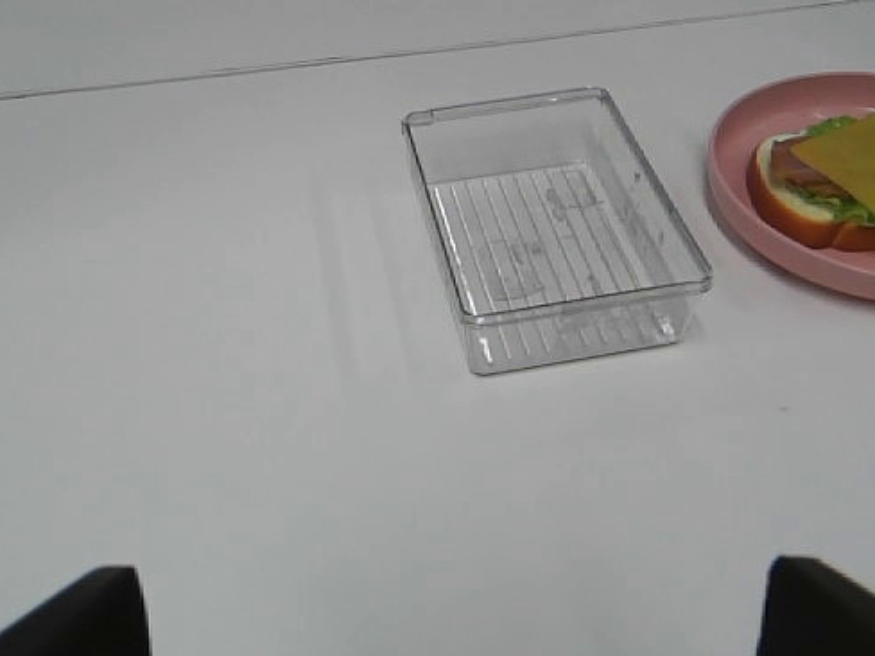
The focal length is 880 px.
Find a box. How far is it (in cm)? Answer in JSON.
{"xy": [569, 255], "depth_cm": 53.8}
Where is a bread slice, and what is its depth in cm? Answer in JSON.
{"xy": [807, 223], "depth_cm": 52.2}
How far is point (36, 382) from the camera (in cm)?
47.7
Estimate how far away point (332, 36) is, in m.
0.713
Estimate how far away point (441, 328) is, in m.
0.500
